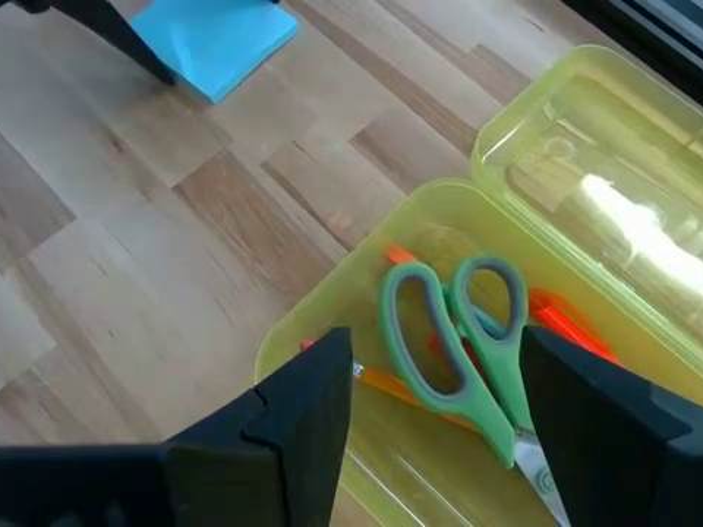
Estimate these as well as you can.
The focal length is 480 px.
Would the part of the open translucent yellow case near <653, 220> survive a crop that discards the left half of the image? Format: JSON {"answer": "yes"}
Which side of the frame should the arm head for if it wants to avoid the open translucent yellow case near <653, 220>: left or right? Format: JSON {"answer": "left"}
